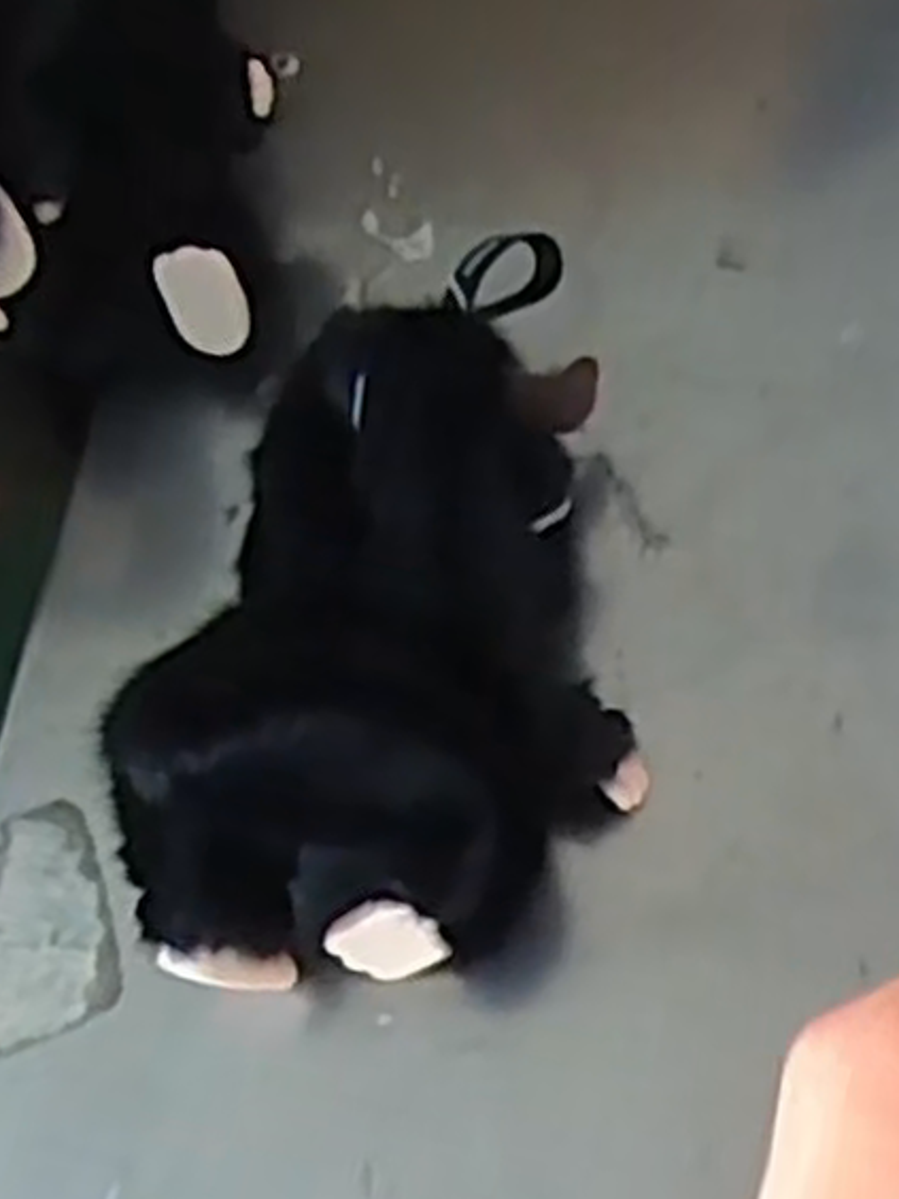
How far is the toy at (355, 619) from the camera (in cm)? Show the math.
Opposite edges: (471, 248), (471, 963)
True size ≈ 14.8 cm
Size in the image = 963 - 248 = 715 px
Focal length ≈ 1590 px
Depth = focal length × true size / size in the image = 1590 × 14.8 / 715 = 32.9 cm
